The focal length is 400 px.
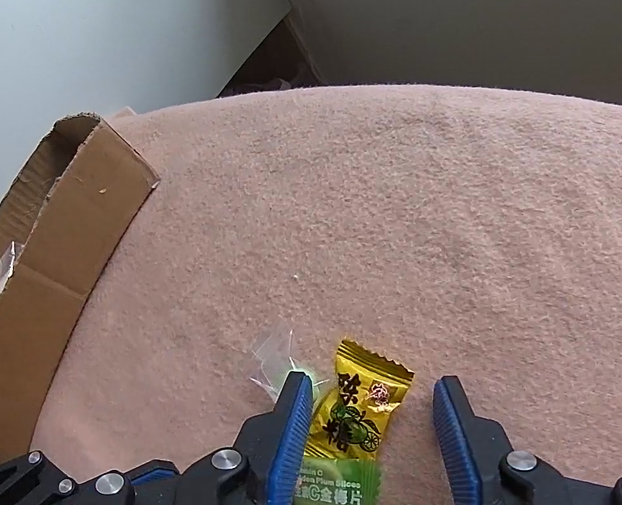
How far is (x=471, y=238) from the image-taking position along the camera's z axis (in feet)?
0.452

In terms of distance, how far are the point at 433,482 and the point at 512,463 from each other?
4.9 centimetres

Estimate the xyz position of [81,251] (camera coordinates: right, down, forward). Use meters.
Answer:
(-0.149, -0.004, 0.224)

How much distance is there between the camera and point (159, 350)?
0.184m

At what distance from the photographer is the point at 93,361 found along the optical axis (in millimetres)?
207

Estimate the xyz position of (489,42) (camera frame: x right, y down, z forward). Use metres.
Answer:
(0.273, -0.349, 0.528)

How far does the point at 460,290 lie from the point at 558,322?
3.7cm

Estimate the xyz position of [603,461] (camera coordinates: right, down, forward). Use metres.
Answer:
(0.086, 0.062, 0.082)

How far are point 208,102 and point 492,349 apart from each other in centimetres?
26.4

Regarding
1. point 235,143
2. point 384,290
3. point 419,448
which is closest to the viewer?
point 419,448

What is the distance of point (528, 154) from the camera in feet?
0.471

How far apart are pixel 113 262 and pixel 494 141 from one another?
0.236 metres

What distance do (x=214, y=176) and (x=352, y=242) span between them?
109 millimetres

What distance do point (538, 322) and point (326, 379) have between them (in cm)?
7.7

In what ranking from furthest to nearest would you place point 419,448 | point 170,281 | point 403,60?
1. point 403,60
2. point 170,281
3. point 419,448

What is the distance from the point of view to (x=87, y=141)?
210 millimetres

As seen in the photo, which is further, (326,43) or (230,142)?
(326,43)

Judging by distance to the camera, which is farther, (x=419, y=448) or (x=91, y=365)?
(x=91, y=365)

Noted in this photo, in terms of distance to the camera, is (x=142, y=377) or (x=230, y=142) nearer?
(x=142, y=377)

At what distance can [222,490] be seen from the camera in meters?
0.067

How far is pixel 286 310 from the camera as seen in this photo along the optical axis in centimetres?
16.0

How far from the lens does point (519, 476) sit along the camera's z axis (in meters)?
0.061

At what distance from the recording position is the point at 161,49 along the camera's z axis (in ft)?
1.563
